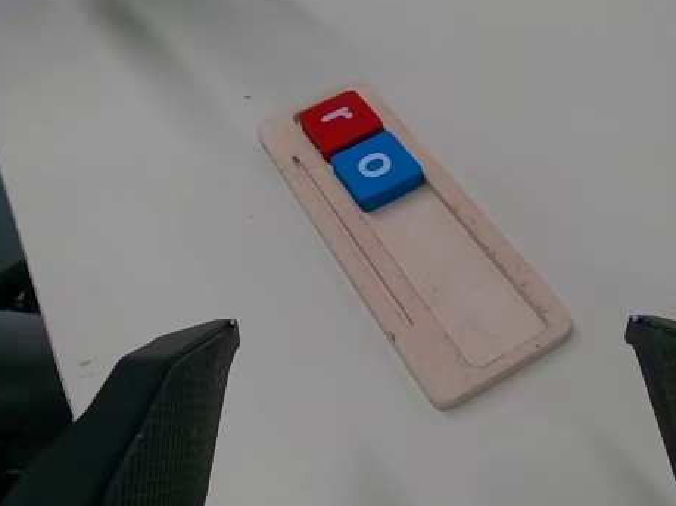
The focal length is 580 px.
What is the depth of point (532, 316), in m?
0.212
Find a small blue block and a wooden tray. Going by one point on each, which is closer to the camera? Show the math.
Small blue block: pixel (377, 172), depth ≈ 24.7 cm
Wooden tray: pixel (466, 312), depth ≈ 21.6 cm
Comparison: 21.6 < 24.7
Closer to the camera: wooden tray
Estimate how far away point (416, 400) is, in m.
0.202
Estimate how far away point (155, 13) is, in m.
0.347
